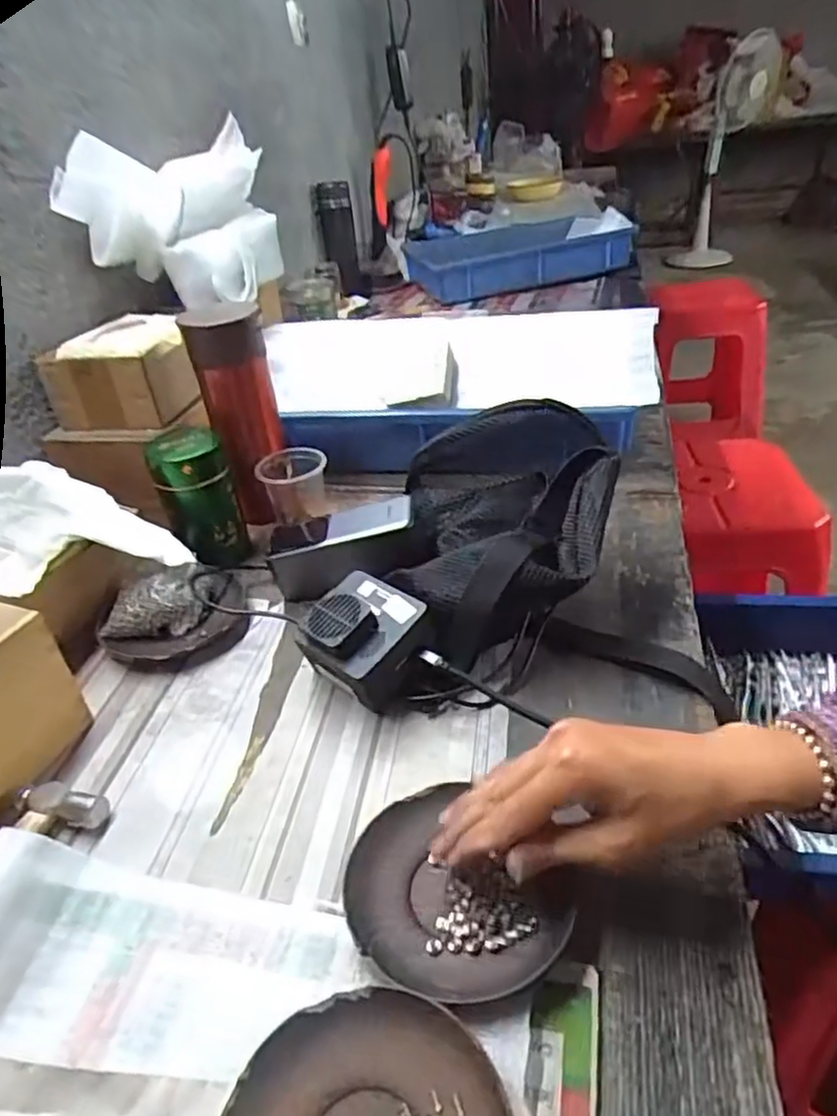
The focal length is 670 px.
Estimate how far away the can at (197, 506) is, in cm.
61.6
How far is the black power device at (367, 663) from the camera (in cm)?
48.0
